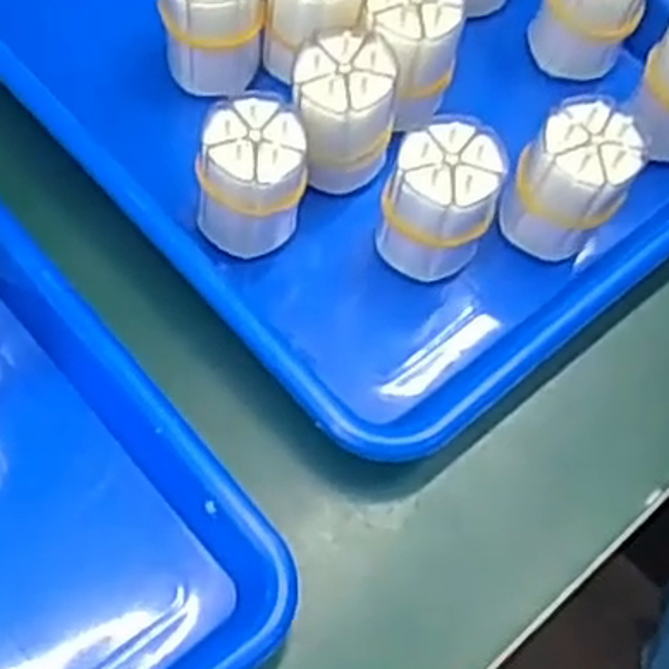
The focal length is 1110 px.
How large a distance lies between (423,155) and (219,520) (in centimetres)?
15.1

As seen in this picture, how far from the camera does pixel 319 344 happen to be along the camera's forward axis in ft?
1.487

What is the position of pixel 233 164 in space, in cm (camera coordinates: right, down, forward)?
(-3.8, -6.1, 40.7)

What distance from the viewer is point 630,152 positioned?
42.3cm

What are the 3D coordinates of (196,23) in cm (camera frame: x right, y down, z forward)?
(-5.6, -12.2, 44.8)

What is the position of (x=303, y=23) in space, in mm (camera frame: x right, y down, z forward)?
(-14, -123, 459)

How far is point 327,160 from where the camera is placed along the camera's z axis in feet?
1.483

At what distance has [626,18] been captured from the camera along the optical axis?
47.7 centimetres

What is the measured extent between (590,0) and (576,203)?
95mm

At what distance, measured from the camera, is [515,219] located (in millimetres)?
469

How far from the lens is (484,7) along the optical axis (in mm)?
533

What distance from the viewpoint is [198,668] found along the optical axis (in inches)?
14.74

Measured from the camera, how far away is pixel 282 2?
1.501ft

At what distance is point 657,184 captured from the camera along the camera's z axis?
0.490 meters
